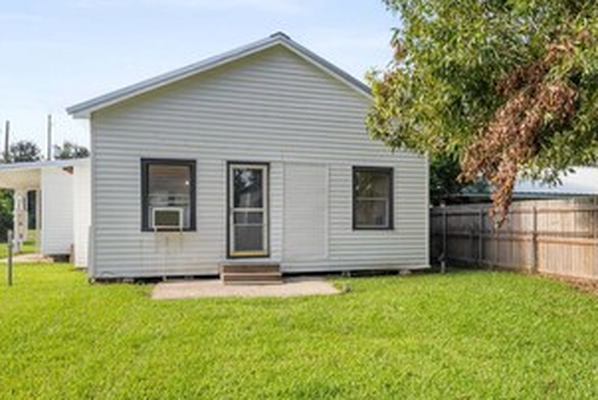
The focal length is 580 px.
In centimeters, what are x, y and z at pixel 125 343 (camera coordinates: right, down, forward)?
(-166, 144, 638)

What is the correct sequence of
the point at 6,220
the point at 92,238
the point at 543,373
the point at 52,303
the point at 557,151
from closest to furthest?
the point at 543,373 < the point at 557,151 < the point at 52,303 < the point at 92,238 < the point at 6,220

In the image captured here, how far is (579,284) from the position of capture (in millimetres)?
9740

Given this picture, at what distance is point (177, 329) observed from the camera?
6970mm

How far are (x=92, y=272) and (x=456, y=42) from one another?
7988 millimetres

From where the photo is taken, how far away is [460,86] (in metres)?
6.23

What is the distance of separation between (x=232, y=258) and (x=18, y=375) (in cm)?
654

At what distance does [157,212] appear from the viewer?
1155cm

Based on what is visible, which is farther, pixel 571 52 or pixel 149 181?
pixel 149 181

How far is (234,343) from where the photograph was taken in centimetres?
620

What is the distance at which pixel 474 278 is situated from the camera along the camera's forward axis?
1080 centimetres

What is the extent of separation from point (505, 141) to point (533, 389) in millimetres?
2419

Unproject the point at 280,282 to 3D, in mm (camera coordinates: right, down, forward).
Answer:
(-260, 1502, 11016)

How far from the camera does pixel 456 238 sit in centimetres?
1450

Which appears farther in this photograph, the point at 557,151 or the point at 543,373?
the point at 557,151

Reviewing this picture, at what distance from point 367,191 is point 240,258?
2.88 metres

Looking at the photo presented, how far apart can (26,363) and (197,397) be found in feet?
6.63

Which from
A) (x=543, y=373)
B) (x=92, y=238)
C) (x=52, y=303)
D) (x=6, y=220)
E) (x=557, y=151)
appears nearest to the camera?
(x=543, y=373)

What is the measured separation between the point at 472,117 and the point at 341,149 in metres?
5.44

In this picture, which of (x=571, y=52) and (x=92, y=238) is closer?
(x=571, y=52)

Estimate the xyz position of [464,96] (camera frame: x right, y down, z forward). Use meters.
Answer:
(1.89, -1.19, 6.38)

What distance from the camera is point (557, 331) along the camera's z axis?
6088 millimetres

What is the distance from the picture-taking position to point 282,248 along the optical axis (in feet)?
38.4
